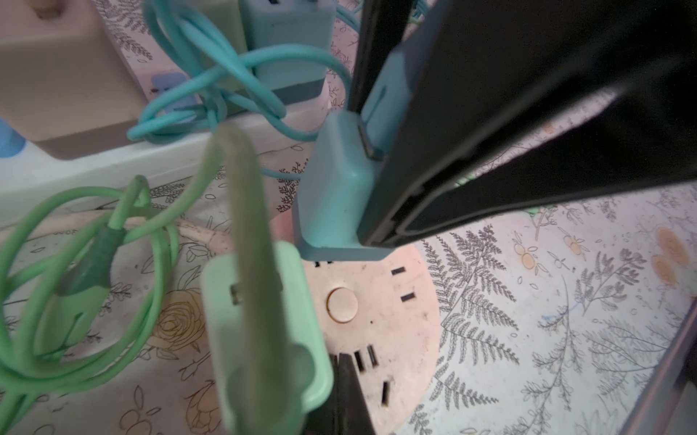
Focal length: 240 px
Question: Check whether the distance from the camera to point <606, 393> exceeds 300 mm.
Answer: no

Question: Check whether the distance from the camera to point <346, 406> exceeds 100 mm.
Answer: no

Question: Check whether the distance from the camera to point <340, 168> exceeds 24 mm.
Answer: yes

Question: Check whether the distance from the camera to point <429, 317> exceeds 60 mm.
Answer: yes

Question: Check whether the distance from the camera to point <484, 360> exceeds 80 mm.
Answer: yes

